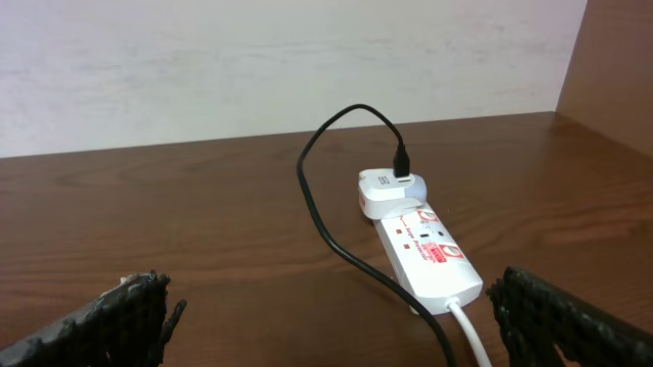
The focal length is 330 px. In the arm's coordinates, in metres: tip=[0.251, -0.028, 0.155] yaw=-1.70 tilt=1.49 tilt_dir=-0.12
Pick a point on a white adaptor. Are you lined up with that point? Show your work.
White adaptor: at (436, 274)
Spot straight below the gripper: below the image
Offset right in the image ~ 0.087 m
Offset up in the image ~ 0.142 m
Image right, in the arm's axes = (cos(yaw), sin(yaw)) = (cos(-1.70), sin(-1.70)) = (-0.129, -0.992)
Image up, in the arm's axes = (-sin(yaw), cos(yaw)) = (0.992, -0.129)
Move = offset right * image right + offset up * image up = 0.087 * (-0.129, -0.992) + 0.142 * (0.992, -0.129) = (0.130, -0.105) m
Goal = tip + move = (0.251, -0.028) + (0.130, -0.105) = (0.381, -0.133) m
Length of the move = sqrt(0.130**2 + (-0.105)**2) = 0.167 m
Lined up (within 0.02 m)? 0.167 >= 0.02, so no
